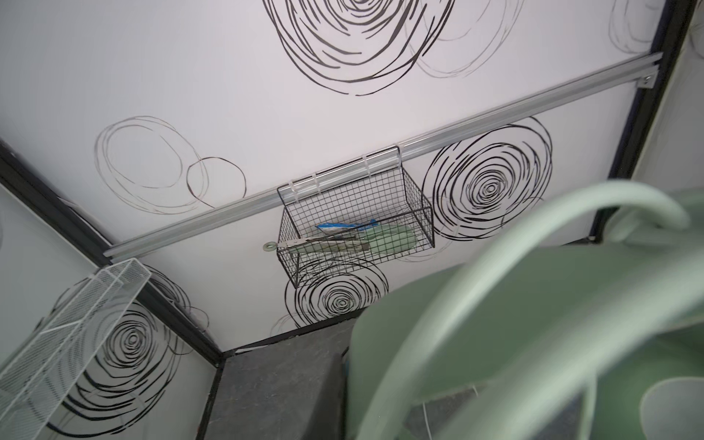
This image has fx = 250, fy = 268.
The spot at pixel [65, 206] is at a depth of 490 mm.
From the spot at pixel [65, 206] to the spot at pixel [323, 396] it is 702 mm.
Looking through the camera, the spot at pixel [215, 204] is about 551 mm away.
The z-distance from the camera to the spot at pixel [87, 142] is 452 mm.
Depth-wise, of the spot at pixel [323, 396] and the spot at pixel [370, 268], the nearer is the spot at pixel [323, 396].
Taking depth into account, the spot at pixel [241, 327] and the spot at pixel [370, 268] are 447 mm apart.
